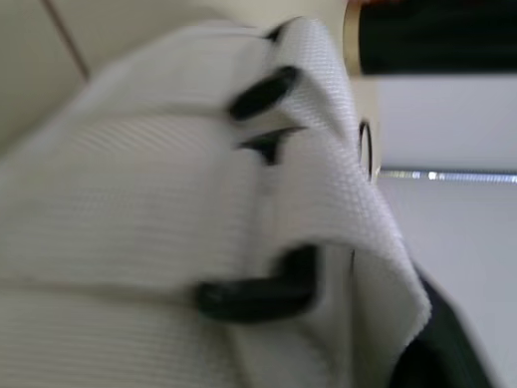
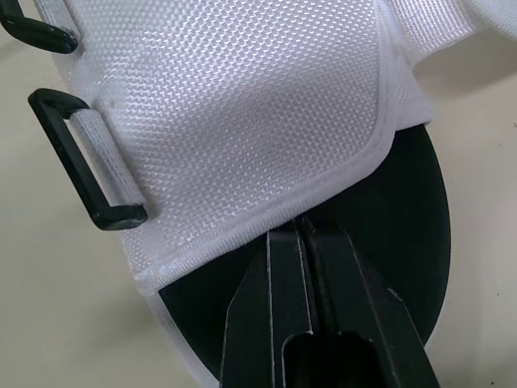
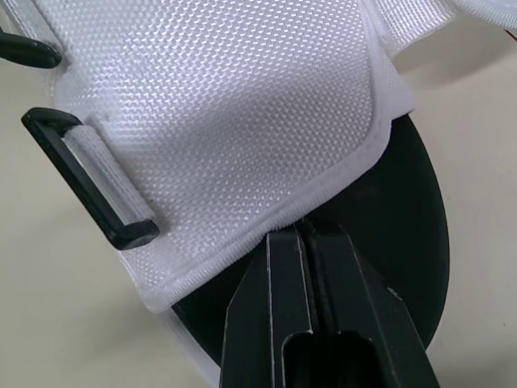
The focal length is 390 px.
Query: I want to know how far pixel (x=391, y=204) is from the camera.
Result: roughly 10.3 cm
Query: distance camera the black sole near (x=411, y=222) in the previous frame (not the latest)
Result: roughly 10.2 cm
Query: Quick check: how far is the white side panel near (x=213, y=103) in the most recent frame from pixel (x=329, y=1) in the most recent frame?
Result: roughly 4.4 cm
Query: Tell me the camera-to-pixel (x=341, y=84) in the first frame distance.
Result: roughly 9.3 cm
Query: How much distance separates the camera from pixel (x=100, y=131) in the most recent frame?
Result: roughly 9.0 cm
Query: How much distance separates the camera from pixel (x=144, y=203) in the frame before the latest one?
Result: roughly 9.3 cm
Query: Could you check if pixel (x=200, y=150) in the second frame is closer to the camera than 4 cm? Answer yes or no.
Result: no
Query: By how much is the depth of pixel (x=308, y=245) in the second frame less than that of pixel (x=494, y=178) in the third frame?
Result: 3.9 cm
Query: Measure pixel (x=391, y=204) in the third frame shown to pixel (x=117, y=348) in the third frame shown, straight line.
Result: roughly 8.3 cm
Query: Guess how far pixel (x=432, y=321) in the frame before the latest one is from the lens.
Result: roughly 10.4 cm
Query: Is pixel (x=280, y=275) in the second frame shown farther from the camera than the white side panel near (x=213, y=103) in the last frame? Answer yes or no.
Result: no
